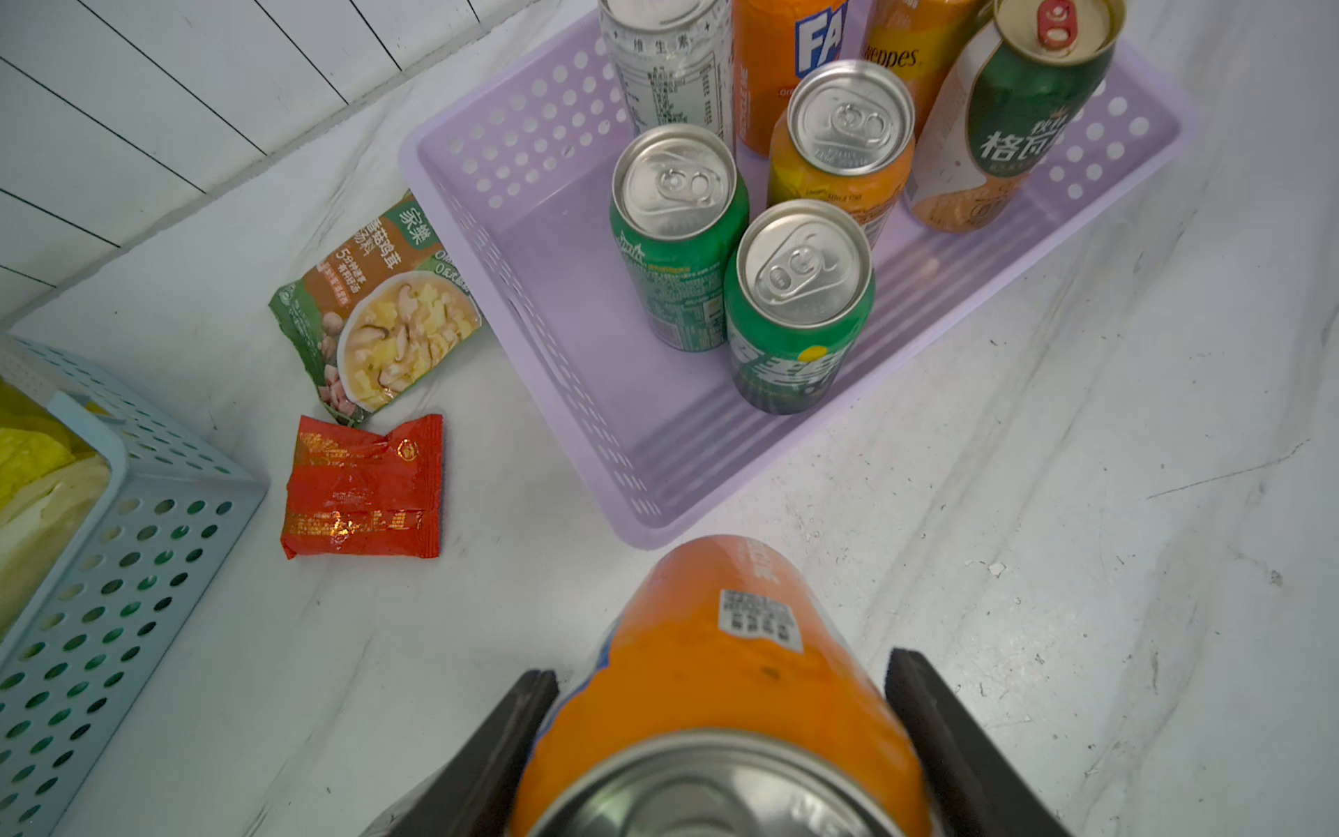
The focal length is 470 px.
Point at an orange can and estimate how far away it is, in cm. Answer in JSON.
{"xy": [727, 722], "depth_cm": 5.9}
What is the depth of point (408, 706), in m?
0.276
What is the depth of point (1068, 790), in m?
0.245
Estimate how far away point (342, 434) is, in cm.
29.2
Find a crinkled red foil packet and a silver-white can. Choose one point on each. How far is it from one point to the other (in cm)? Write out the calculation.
Crinkled red foil packet: pixel (365, 483), depth ~ 28.5 cm
Silver-white can: pixel (671, 39), depth ~ 18.5 cm
Gap across the image ~ 26.0 cm
Depth gap = 28.5 - 18.5 = 10.0 cm
Straight-line distance = sqrt(gap across the image**2 + depth gap**2) = sqrt(26.0**2 + 10.0**2) = 27.9 cm
